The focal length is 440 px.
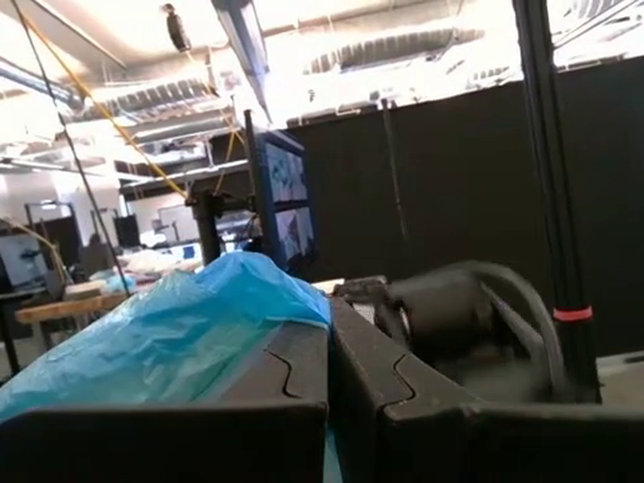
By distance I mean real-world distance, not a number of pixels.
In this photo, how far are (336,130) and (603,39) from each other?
116.91 inches

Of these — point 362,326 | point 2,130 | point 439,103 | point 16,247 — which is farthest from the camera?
point 2,130

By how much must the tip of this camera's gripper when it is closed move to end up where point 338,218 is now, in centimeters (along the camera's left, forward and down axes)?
(-8.8, 239.1, -15.3)

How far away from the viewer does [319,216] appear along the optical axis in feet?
8.23

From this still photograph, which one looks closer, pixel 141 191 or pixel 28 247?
pixel 28 247

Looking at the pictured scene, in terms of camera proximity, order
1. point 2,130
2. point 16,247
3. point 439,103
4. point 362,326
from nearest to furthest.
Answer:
point 362,326, point 439,103, point 16,247, point 2,130

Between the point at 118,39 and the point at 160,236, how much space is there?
6.734ft

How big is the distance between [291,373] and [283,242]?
3.483 feet

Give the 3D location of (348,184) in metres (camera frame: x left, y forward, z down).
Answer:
(-0.142, 2.483, -0.321)

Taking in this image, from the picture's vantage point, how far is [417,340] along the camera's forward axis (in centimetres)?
28.0

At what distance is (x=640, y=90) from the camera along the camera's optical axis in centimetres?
258.1

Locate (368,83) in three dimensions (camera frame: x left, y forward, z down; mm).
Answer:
(-428, 4160, -1489)

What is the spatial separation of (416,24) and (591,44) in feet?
5.02

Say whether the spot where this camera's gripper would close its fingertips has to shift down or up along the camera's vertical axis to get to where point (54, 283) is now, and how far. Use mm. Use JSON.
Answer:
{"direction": "down", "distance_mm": 244}

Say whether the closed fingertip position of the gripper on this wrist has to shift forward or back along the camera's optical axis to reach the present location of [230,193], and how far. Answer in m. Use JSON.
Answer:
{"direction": "forward", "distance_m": 1.077}

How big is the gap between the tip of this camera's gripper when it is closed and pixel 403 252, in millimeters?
2420

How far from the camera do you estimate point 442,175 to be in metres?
2.45

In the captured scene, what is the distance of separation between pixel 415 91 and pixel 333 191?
214.8 centimetres

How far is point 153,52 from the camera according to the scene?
4181 mm

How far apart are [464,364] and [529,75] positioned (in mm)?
538

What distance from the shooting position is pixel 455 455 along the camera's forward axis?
0.04 meters

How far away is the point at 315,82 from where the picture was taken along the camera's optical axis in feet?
13.51

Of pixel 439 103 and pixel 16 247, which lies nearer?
pixel 439 103

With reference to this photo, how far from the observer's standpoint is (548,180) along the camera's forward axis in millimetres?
663

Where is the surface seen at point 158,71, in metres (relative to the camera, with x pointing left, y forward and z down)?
(1.625, 4.206, -1.689)

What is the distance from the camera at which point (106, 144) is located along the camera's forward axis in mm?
4862
